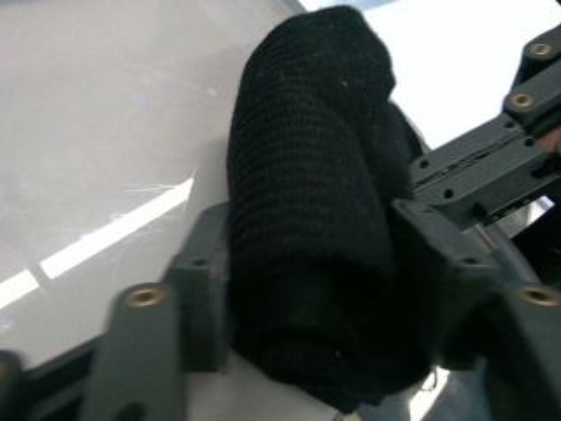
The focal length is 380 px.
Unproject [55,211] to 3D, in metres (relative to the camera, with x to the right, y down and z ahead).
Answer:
(-0.059, 0.000, 0.098)

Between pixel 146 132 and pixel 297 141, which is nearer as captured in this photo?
pixel 297 141

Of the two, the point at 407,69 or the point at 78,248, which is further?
the point at 407,69

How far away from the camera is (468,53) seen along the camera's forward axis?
0.259 metres

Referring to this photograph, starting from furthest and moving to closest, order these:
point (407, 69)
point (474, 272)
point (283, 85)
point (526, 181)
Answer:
point (407, 69) > point (526, 181) > point (283, 85) > point (474, 272)

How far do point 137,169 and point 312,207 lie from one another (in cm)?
6.2

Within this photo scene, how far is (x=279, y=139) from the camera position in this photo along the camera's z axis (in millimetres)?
83

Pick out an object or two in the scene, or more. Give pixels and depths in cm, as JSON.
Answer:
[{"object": "bundled black sock", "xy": [316, 192], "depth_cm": 7.9}]

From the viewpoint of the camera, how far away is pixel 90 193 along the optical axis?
104 millimetres

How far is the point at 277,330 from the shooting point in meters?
0.072

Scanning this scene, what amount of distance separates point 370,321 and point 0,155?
0.102 m

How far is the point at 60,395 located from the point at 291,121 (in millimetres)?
65

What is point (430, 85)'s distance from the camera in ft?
0.710

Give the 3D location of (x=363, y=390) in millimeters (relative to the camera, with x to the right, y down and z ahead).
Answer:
(18, 38, 80)

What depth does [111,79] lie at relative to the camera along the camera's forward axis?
0.123 meters

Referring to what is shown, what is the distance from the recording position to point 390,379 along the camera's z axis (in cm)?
8.3

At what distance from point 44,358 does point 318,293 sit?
0.063 m

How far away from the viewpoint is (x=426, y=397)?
12.1cm
